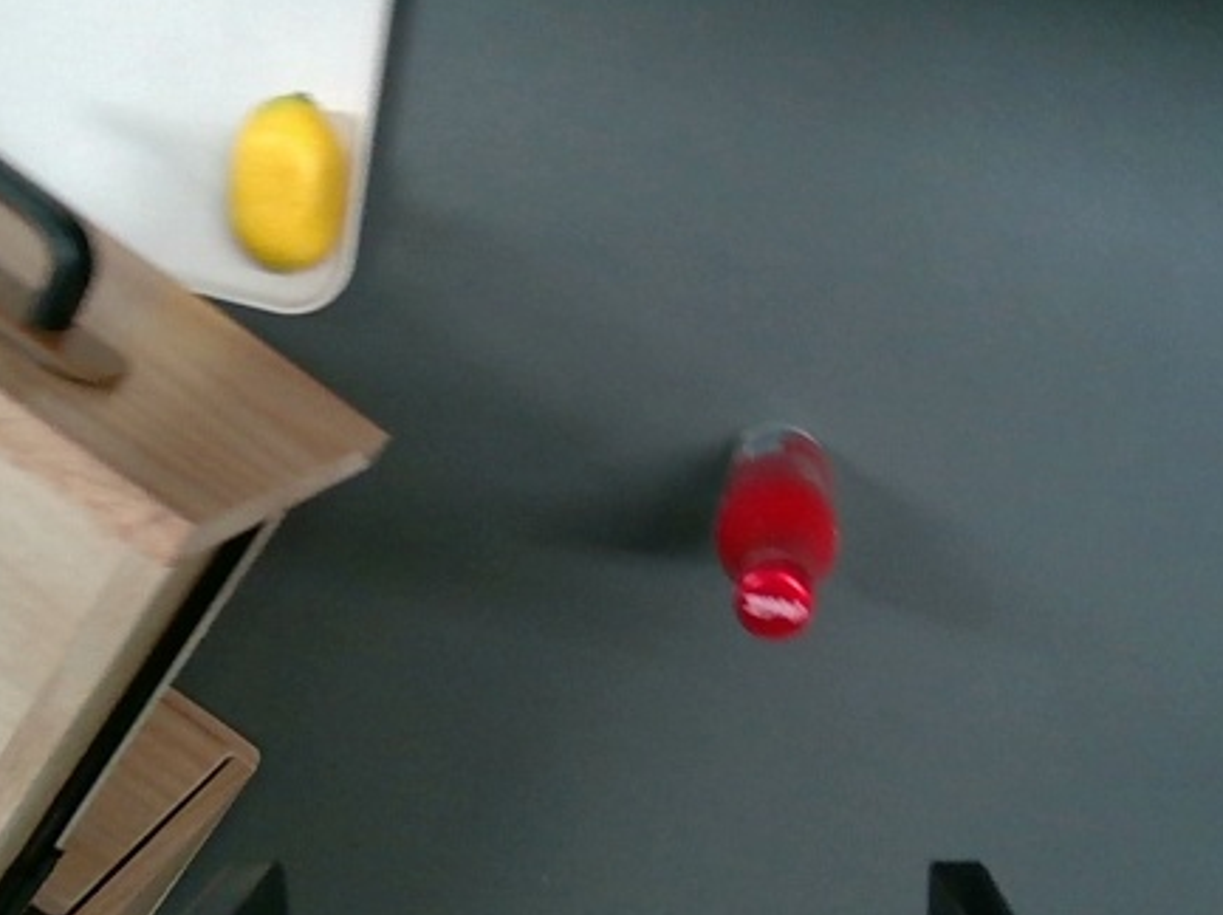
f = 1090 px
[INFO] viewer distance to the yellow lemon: 506 mm.
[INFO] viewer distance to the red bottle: 433 mm.
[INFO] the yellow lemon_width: 54 mm.
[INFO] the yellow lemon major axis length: 81 mm.
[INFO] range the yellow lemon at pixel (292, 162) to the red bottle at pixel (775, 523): 285 mm.
